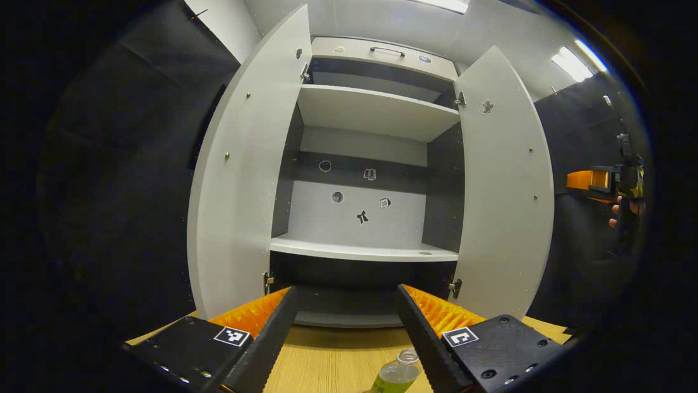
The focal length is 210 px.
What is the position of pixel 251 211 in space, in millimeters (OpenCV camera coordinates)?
(-146, 26, 281)

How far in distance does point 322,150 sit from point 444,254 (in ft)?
1.75

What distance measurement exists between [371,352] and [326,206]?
541 millimetres

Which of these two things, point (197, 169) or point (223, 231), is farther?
point (223, 231)

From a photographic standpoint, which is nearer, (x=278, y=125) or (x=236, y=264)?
(x=236, y=264)

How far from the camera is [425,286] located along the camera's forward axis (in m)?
0.57

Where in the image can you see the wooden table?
[324, 367]

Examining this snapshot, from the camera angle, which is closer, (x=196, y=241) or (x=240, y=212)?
(x=196, y=241)

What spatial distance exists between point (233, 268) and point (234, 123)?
0.20m

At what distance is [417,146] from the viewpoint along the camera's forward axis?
28.80 inches

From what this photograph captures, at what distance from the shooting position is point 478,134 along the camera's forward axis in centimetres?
41.1

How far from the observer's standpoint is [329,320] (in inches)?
15.90

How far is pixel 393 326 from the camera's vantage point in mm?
537

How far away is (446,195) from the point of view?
56.8cm

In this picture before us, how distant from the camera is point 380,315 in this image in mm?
454

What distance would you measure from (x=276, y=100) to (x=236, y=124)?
0.487ft

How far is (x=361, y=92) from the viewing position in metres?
0.47

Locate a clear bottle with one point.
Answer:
(394, 378)

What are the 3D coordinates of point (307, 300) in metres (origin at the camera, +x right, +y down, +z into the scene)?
(-0.121, 0.333, 0.503)

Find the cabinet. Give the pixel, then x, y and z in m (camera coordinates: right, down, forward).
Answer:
[365,111], at (0.048, -0.287, 0.560)
